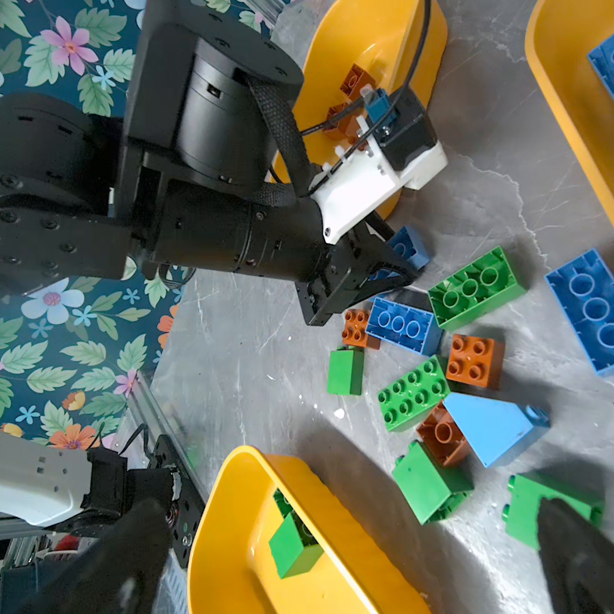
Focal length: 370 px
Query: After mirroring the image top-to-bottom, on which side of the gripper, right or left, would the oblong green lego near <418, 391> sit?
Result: right
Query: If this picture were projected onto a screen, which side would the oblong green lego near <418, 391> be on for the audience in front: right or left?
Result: right
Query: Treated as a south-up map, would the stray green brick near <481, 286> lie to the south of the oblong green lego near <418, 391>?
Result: yes
